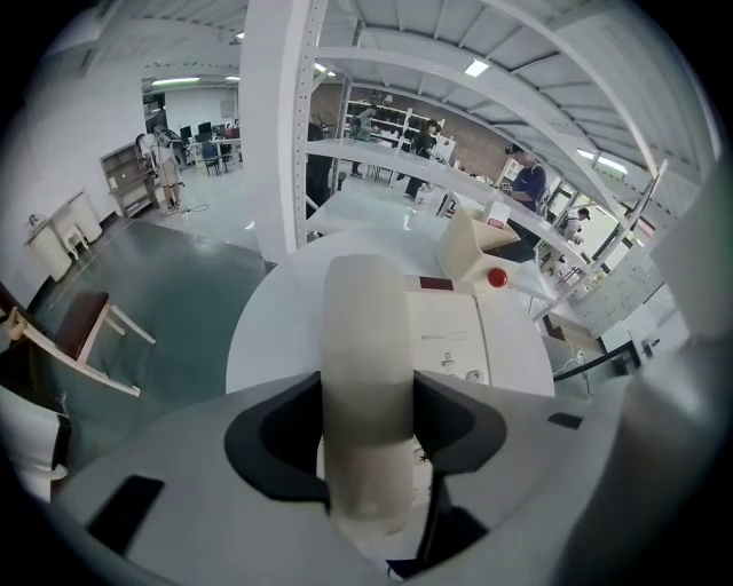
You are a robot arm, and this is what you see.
Input: What's the distance to the surface at (490, 302) from the camera position in centimetres?
Output: approx. 25.6 cm
Input: What's the distance to the surface at (473, 152) from the camera position in centimetres?
Output: approx. 405.1 cm
Input: What's the distance to the surface at (377, 237) from the camera position in centimetres?
Output: approx. 33.3 cm
Input: What's the distance to the surface at (289, 234) from the camera position in centimetres?
Output: approx. 97.2 cm
Input: What's the distance to the surface at (363, 367) from the camera position in centimetres?
Output: approx. 7.8 cm
Input: What's the distance to the surface at (467, 169) from the camera position in centimetres?
Output: approx. 452.2 cm
